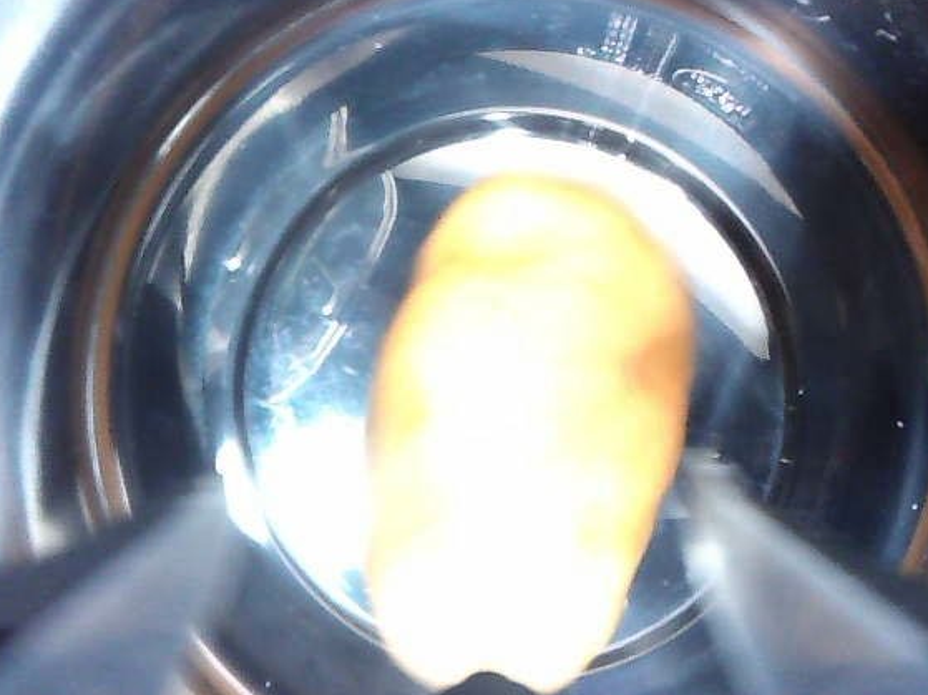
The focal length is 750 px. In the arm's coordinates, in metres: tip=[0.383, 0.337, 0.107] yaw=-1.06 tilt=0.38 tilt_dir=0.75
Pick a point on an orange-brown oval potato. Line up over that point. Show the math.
Orange-brown oval potato: at (537, 365)
Where the gripper would land: (477, 478)
Offset right in the picture ≈ 0.010 m
Offset up in the picture ≈ 0.021 m
Picture right, in the arm's axes = (cos(yaw), sin(yaw)) = (cos(-1.06), sin(-1.06)) = (0.489, -0.872)
Picture up, in the arm's axes = (-sin(yaw), cos(yaw)) = (0.872, 0.489)
Move = offset right × picture right + offset up × picture up = 0.010 × (0.489, -0.872) + 0.021 × (0.872, 0.489) = (0.023, 0.002) m
Target = tip + move = (0.383, 0.337) + (0.023, 0.002) = (0.406, 0.339) m
Length of the move = √(0.023² + 0.002²) = 0.023 m
Lined up already (within 0.02 m)? 0.023 ≥ 0.02, so no
